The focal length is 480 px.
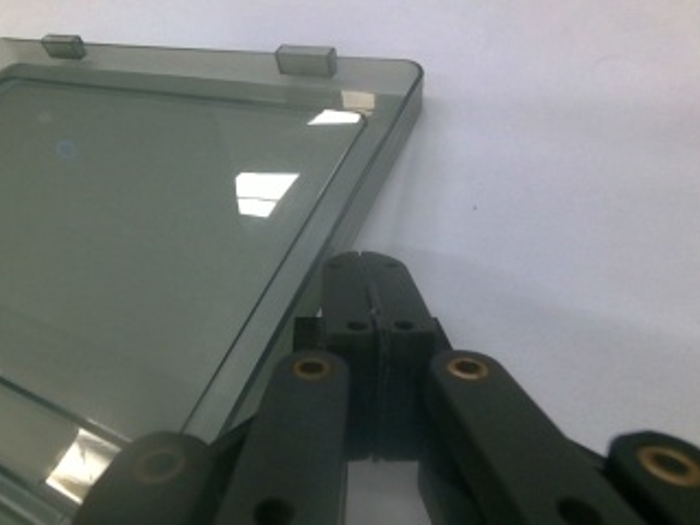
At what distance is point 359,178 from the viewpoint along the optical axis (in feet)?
0.424

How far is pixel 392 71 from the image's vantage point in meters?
0.154

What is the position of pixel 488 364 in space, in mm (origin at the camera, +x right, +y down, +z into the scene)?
(21, 15, 72)

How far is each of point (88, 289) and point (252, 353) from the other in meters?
0.068

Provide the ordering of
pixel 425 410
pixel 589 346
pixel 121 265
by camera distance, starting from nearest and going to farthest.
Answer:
1. pixel 425 410
2. pixel 589 346
3. pixel 121 265

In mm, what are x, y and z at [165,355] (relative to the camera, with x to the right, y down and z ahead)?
(-47, 23, 117)

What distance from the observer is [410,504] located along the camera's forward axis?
3.21 inches

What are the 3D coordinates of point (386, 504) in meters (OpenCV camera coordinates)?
(0.006, 0.041, 0.081)

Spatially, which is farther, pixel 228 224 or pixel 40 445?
pixel 228 224

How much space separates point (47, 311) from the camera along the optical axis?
0.419ft

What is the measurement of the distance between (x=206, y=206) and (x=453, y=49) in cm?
9.4

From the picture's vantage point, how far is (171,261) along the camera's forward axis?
0.131m

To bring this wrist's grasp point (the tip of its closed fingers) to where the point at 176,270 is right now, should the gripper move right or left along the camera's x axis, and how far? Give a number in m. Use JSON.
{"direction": "left", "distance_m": 0.050}

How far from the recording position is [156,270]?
130mm

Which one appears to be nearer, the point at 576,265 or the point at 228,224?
the point at 576,265

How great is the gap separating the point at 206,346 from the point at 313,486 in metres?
0.067

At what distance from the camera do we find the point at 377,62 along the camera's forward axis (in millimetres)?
158

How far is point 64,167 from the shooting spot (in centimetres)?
16.0

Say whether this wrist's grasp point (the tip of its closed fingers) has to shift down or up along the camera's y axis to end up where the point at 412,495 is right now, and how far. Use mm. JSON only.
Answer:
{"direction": "down", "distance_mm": 33}

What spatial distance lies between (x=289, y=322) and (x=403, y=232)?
4.4 cm

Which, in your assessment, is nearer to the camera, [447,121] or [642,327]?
[642,327]

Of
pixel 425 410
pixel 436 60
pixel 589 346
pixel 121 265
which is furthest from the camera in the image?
pixel 436 60

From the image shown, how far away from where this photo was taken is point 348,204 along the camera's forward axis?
0.114 m

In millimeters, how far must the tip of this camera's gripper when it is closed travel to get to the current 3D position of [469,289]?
26

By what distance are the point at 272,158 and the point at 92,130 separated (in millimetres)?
77

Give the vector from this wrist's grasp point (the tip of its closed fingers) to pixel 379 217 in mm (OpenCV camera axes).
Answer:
(6, -18, 16)

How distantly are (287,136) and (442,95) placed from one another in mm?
49
